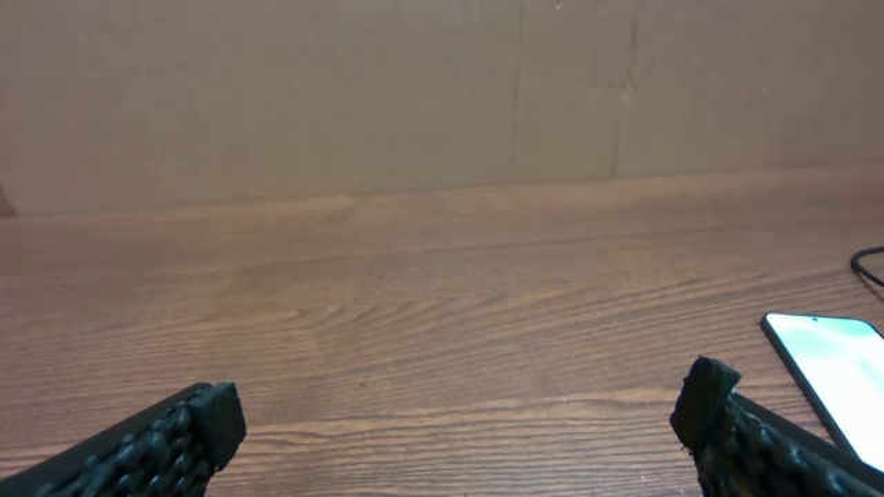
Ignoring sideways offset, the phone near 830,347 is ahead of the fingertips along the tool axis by 19.0 cm.
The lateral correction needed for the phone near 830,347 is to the right.
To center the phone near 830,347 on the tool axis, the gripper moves 28.3 cm to the right and 13.4 cm down.
